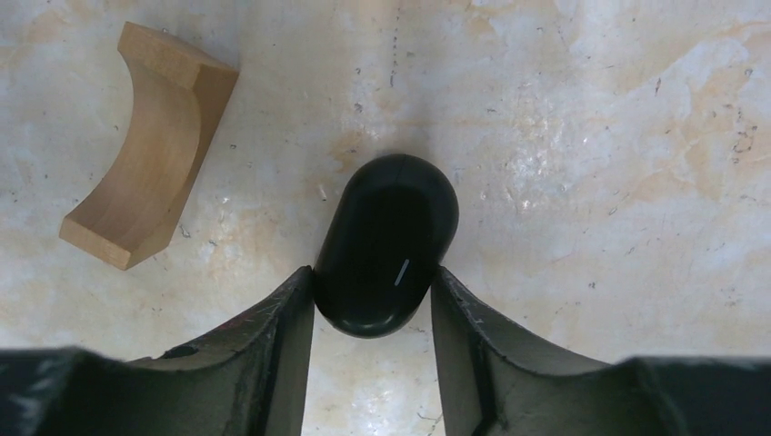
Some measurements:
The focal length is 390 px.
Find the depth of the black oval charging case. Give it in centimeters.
12.6
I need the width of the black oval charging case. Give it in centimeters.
3.8
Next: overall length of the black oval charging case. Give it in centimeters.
6.4
